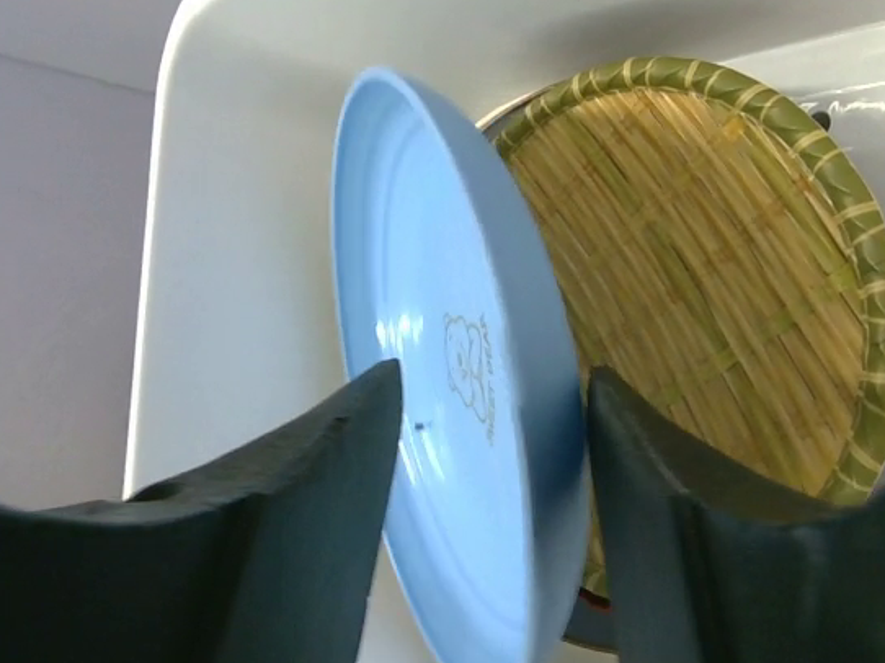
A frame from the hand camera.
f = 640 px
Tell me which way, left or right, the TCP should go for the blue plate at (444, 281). left
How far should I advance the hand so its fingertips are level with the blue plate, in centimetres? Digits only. 5.8
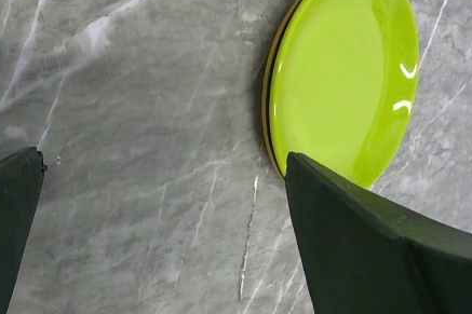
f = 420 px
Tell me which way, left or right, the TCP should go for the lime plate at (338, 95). right
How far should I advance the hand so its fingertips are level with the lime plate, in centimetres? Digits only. 10.5
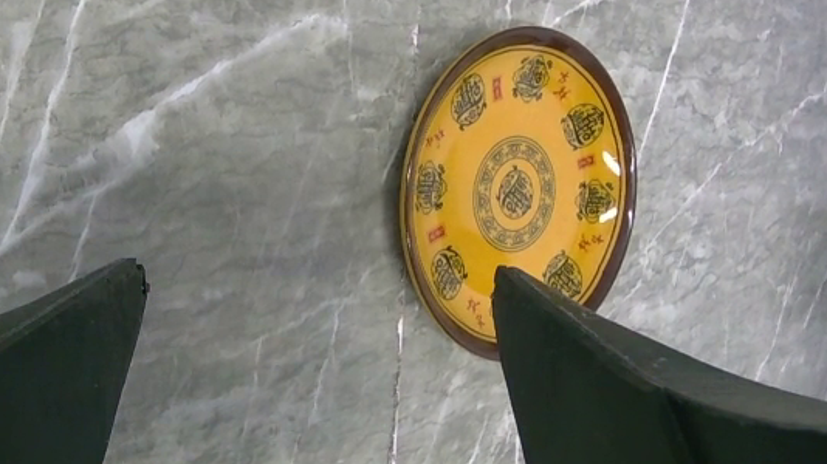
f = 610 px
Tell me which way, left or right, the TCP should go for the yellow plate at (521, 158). right
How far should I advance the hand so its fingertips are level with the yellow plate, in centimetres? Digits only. 12.0
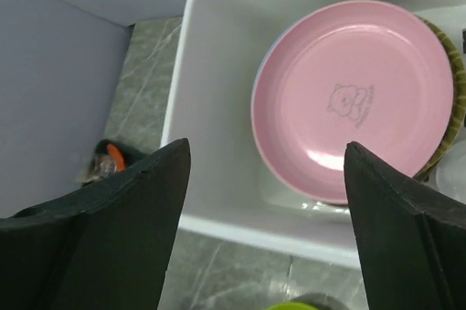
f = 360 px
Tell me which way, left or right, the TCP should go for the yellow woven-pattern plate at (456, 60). right
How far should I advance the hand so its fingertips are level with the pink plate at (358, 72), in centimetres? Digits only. 17.5
